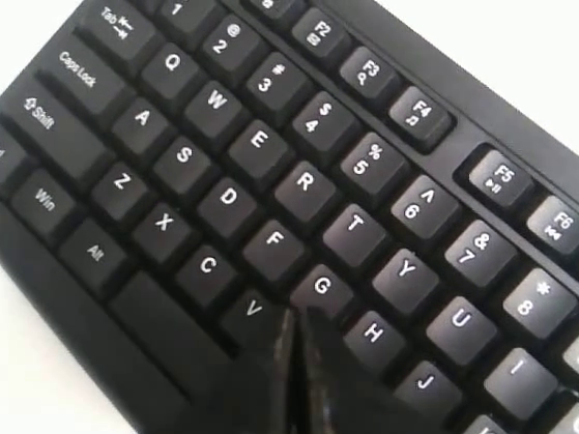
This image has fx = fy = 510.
* **lateral gap from the jaws to the black keyboard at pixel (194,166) (cm):** left by 3.0
* **the black keyboard approach depth from fingertips (cm):** 5.2
